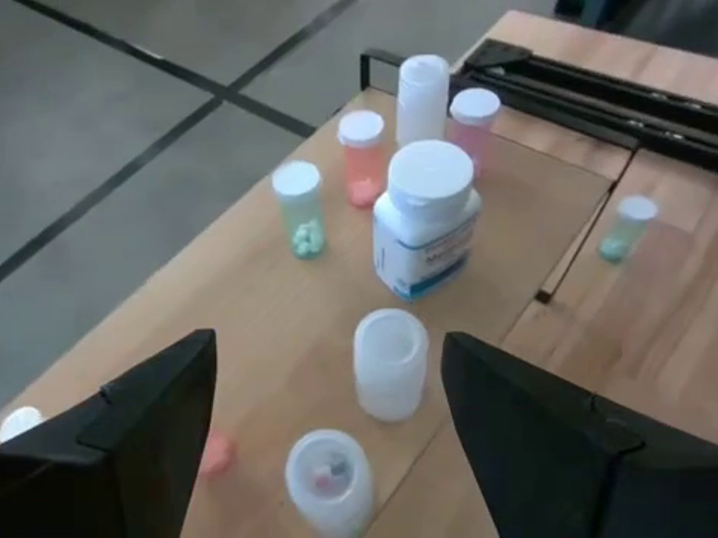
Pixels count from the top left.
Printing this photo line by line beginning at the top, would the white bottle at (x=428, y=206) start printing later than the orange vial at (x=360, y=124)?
Yes.

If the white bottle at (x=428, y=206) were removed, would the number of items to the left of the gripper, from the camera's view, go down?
No.

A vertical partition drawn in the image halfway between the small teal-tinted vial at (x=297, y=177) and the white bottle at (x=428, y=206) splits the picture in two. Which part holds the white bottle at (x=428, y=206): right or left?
Right.

